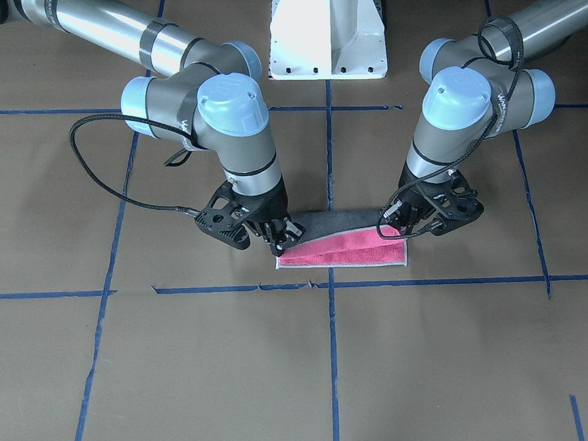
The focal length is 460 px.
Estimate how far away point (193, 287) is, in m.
0.82
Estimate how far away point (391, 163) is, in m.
0.95
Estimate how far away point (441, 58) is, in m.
0.70
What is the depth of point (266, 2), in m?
1.12
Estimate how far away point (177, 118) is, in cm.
56.6
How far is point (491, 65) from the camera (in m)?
0.65
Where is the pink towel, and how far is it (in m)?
(336, 239), 0.842 m
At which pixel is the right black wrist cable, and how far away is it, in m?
(180, 159), 0.926 m
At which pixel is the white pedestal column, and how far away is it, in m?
(316, 33), 1.005 m
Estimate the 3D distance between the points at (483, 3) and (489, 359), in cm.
86.9
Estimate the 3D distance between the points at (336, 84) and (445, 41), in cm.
35.3
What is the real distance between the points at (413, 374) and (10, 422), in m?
0.65
